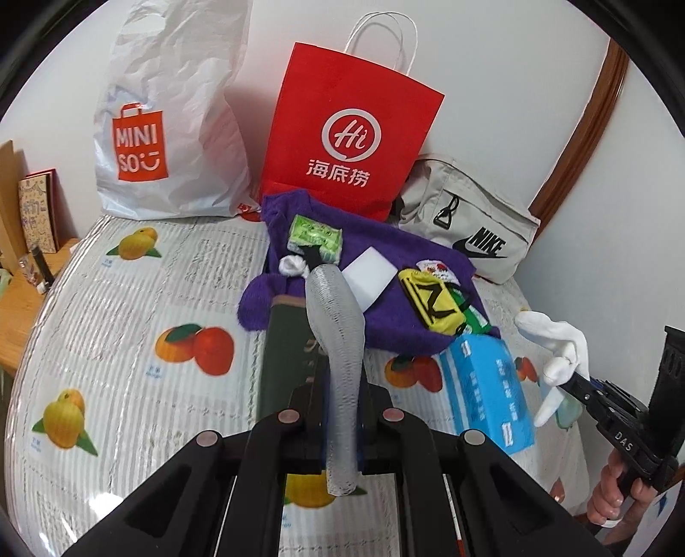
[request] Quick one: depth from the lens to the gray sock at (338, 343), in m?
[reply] The depth is 0.095 meters.
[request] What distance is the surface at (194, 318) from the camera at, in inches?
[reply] I'd say 9.7 inches.
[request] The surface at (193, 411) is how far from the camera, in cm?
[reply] Its depth is about 19.0 centimeters.
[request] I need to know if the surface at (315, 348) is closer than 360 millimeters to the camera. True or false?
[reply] True.
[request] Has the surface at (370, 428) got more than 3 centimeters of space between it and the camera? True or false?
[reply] True.
